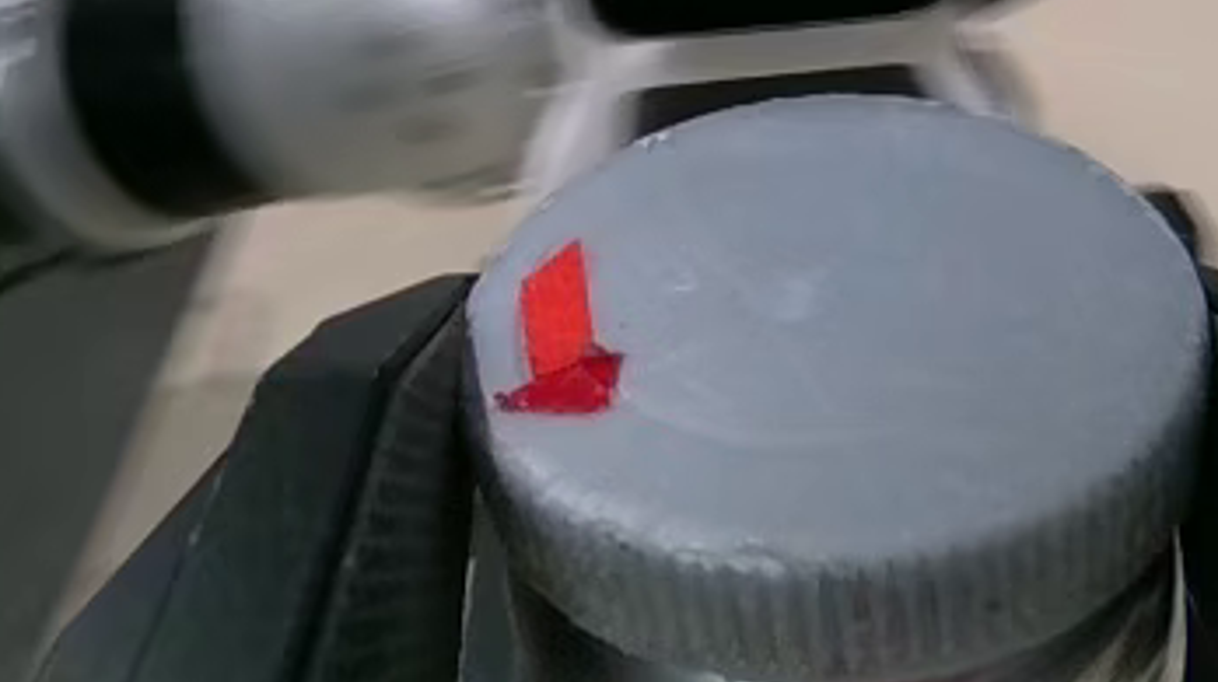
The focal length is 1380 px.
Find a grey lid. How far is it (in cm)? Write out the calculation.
Location: (890, 449)
Edges: (477, 391), (1202, 391)
Span in the image = 1202 - 477 = 725 px
Actual span ≈ 4.3 cm
Distance from the camera = focal length × actual span / span in the image = 1380 × 4.3 / 725 = 8.2 cm
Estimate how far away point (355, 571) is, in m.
0.067
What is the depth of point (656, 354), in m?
0.084
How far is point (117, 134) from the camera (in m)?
0.254
